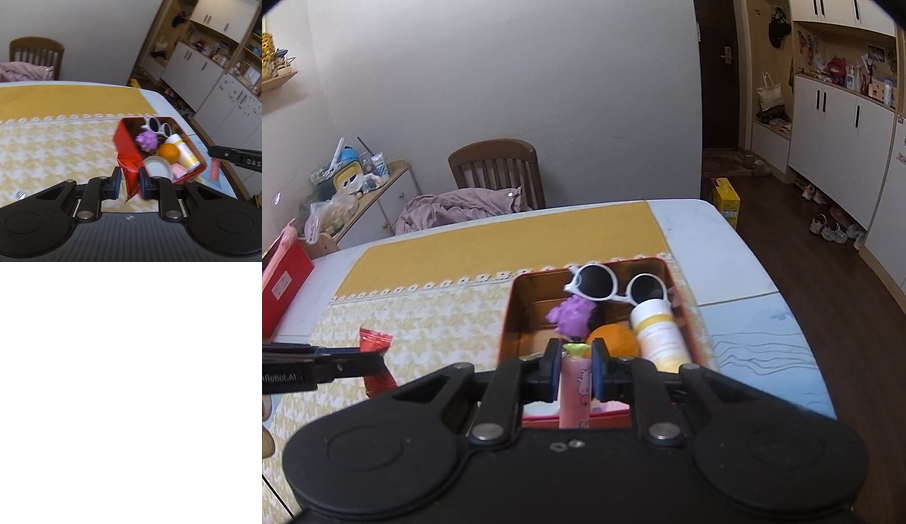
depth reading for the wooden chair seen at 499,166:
113.7 centimeters
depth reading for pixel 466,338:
37.5 centimeters
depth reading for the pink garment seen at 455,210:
105.1 centimeters
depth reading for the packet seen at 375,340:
18.6 centimeters
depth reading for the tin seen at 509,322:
31.4 centimeters
